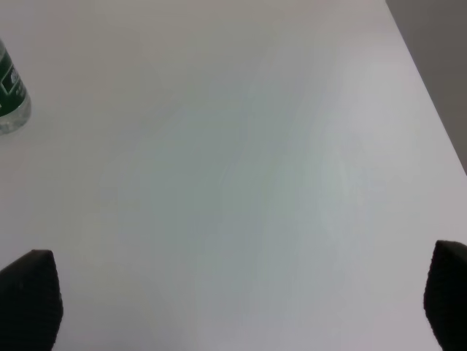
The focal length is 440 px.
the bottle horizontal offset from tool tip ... 0.197 metres left
